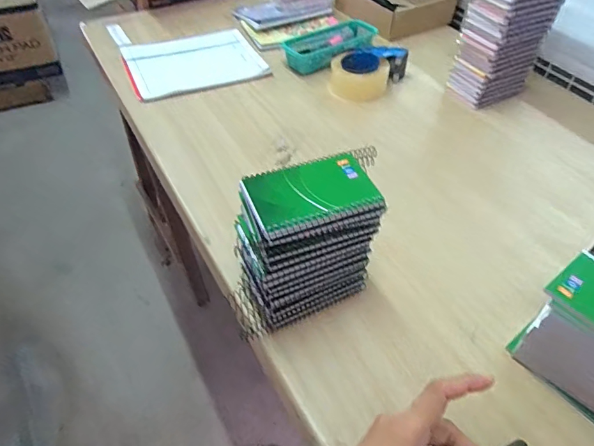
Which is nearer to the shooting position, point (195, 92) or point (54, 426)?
point (195, 92)

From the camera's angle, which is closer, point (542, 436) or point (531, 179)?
point (542, 436)

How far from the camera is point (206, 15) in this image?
4.030ft

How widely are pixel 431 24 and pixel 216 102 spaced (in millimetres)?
670

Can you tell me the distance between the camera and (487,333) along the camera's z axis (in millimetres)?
531

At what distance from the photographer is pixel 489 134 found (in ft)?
2.781

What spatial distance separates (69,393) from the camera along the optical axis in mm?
1464

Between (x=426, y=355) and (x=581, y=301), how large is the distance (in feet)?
0.562

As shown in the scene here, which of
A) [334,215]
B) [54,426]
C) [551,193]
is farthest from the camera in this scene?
[54,426]

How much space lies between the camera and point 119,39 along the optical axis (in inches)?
45.09

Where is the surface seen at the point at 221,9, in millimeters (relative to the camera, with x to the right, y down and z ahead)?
(-216, -607, 1233)

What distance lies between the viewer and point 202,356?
1.524 m

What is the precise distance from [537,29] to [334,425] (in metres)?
0.794

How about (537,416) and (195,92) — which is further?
(195,92)

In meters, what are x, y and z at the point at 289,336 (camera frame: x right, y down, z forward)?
(-0.010, 0.137, 0.522)

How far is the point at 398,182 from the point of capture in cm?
72.5

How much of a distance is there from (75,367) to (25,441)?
0.846ft

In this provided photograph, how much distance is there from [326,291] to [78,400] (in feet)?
4.297

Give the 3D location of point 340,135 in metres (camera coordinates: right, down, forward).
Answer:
(0.083, -0.169, 0.833)

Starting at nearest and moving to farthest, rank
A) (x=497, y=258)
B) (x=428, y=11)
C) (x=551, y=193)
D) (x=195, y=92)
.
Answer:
(x=497, y=258) < (x=551, y=193) < (x=195, y=92) < (x=428, y=11)

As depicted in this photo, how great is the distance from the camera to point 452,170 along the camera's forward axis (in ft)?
2.566

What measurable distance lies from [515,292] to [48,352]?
5.231 feet

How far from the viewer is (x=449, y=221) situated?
0.671m
